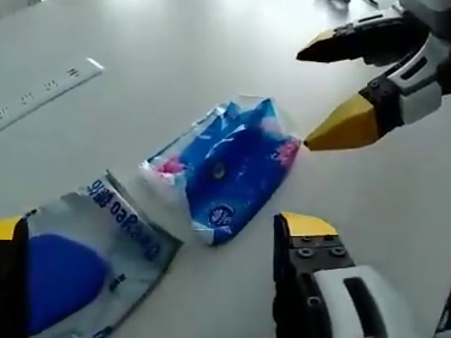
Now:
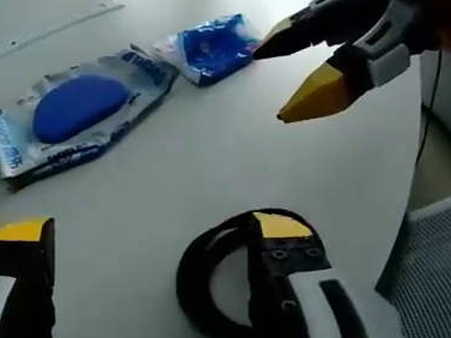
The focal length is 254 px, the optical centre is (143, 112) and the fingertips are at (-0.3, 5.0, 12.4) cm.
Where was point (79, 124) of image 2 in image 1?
[48, 315]
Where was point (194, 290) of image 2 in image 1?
out of view
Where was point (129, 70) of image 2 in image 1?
[107, 222]
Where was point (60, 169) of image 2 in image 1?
out of view
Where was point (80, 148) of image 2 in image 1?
out of view
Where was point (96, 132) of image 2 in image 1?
[71, 329]
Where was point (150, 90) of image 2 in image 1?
[139, 268]
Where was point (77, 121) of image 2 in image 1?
[45, 310]
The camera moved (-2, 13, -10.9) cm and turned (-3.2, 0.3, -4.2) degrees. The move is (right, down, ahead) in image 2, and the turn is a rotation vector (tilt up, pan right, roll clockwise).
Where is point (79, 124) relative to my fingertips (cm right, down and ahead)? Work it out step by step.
Match in image 1: (48, 315)
Lens distortion: too large to triangulate
Depth: about 24.9 cm
Right of the camera = (x - centre x) * depth / focal length = (79 - 143) * 24.9 / 254 = -6.3 cm
Down from the camera = (y - centre y) * depth / focal length = (124 - 112) * 24.9 / 254 = 1.2 cm
Offset = (right, down, depth) - fingertips = (-6.3, 1.2, 24.9) - (-0.3, 5.0, 12.4) = (-6.0, -3.8, 12.5) cm
Between the fingers? no
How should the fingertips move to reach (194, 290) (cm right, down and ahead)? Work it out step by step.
Match in image 1: out of view, so can't triangulate
Depth: about 14.1 cm
Right of the camera: about 3.5 cm
Down from the camera: about 12.2 cm
Offset = (right, down, depth) - fingertips = (3.5, 12.2, 14.1) - (-0.3, 5.0, 12.4) = (3.8, 7.2, 1.7) cm
Between the fingers? no
